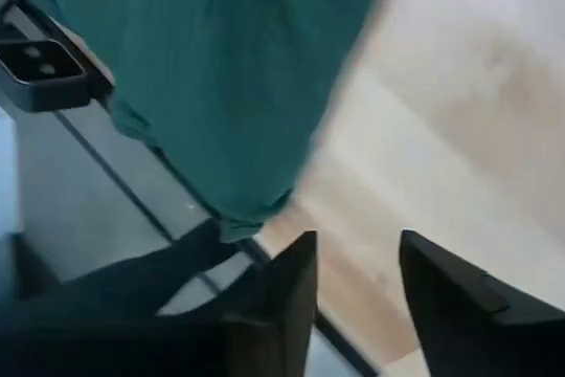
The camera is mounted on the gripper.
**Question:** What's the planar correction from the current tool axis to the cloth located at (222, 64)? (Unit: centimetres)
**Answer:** Move the gripper 6.6 cm left and 5.5 cm up.

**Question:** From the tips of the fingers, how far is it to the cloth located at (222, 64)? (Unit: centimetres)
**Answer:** About 12.1 cm straight-line.

